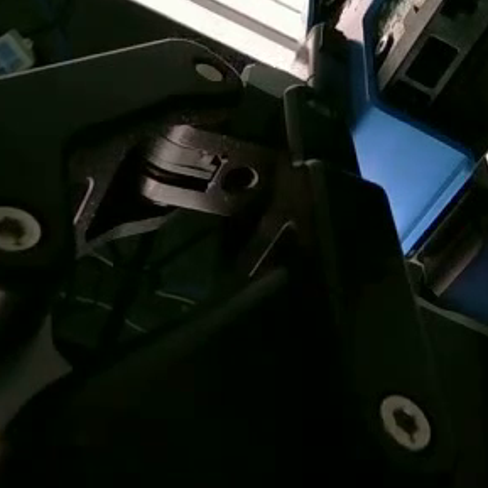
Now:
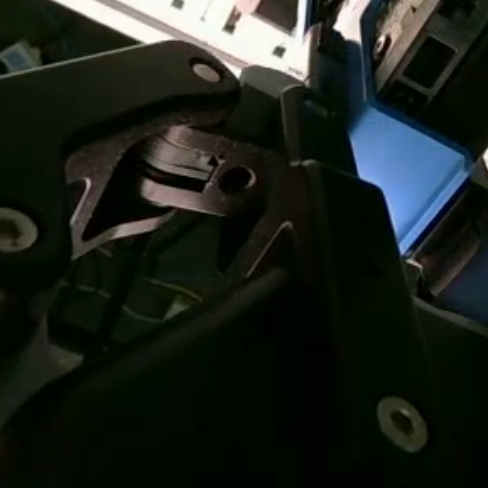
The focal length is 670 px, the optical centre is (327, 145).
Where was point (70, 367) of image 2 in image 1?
on the gripper
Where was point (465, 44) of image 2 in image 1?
moved
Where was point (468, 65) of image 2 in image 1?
moved
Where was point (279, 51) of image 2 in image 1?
hidden
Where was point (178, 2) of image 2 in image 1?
out of view
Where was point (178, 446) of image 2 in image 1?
on the gripper
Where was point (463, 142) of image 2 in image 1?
moved
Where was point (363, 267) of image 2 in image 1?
on the gripper
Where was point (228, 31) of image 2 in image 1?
out of view
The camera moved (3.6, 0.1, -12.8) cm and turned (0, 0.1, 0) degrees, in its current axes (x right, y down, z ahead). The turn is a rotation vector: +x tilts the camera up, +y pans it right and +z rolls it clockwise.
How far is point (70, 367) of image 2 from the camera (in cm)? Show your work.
In image 1: it moves with the camera, so can't triangulate
Depth ≈ 7.0 cm
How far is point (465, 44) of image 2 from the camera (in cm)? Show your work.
In image 1: it moved, so can't triangulate
Depth ≈ 12.1 cm
